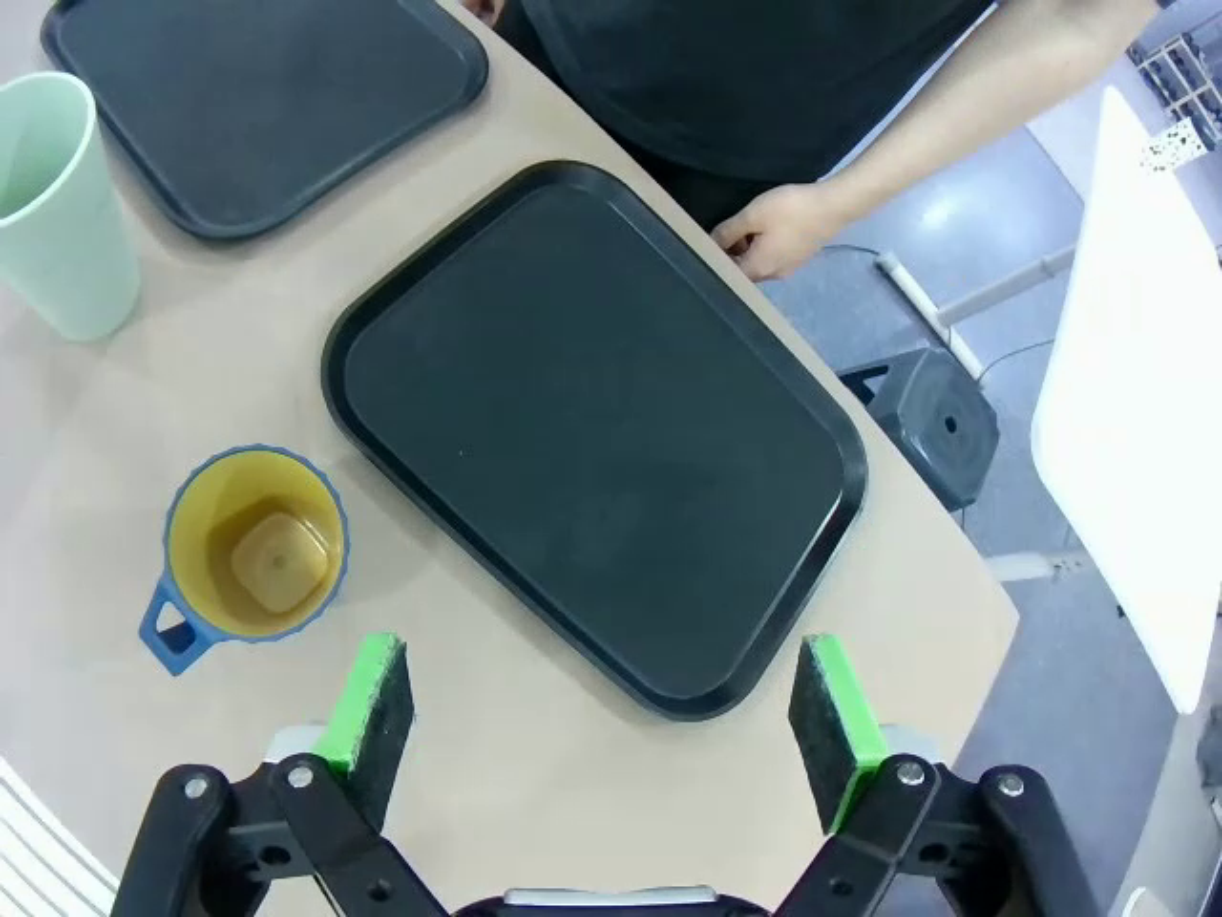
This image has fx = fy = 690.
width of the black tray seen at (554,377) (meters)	0.35
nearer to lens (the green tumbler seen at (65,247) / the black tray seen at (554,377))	green tumbler
